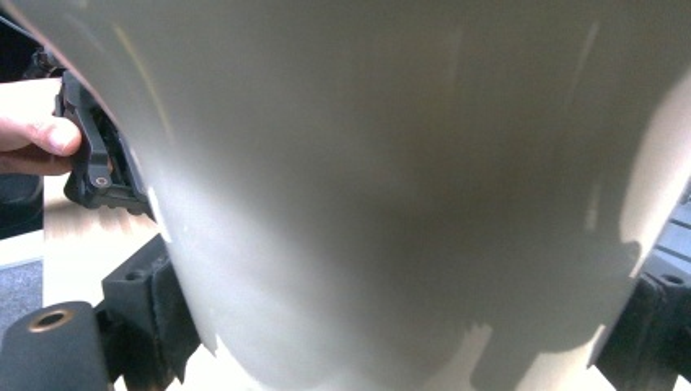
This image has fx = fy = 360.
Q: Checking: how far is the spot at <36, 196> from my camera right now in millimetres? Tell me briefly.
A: Roughly 294 millimeters.
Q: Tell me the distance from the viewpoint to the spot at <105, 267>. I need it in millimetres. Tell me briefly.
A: Depth: 225 millimeters.
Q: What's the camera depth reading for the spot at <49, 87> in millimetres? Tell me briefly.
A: Somewhere near 205 millimeters.
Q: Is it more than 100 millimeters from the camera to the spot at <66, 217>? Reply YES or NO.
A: YES
